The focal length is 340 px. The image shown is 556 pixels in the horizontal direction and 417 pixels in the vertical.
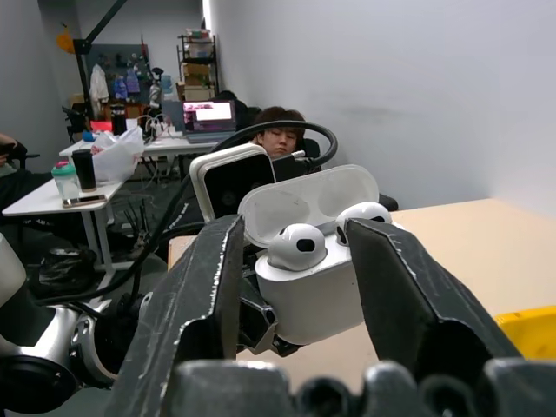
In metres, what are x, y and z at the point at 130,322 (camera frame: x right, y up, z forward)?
(-0.115, -0.093, 0.274)

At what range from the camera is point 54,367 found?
25.0cm

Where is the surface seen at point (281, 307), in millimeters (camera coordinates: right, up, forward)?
(3, -40, 134)

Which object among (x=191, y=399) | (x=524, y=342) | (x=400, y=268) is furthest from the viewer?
(x=524, y=342)

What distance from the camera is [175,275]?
0.065 meters

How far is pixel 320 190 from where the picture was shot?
0.172m

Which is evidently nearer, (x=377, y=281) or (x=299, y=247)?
(x=377, y=281)

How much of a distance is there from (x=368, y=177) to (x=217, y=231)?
0.109m

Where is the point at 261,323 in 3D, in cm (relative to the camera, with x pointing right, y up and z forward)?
(-0.5, -4.5, 13.3)

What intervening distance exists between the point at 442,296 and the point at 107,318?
0.931ft

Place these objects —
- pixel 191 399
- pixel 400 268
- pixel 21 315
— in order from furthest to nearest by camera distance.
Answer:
1. pixel 21 315
2. pixel 400 268
3. pixel 191 399

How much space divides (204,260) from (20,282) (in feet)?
0.856

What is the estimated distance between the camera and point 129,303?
0.908ft

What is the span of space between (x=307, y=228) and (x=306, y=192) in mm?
35

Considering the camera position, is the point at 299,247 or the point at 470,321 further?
the point at 299,247

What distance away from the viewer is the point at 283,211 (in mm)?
174

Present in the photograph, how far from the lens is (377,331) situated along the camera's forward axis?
3.14 inches

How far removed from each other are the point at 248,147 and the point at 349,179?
6.1cm

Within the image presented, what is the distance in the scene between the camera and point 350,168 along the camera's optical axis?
16.9cm

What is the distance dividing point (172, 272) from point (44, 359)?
0.254 metres

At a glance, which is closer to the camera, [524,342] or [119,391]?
[119,391]

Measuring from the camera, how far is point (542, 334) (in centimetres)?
32.1

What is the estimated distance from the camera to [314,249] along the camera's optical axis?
136 mm
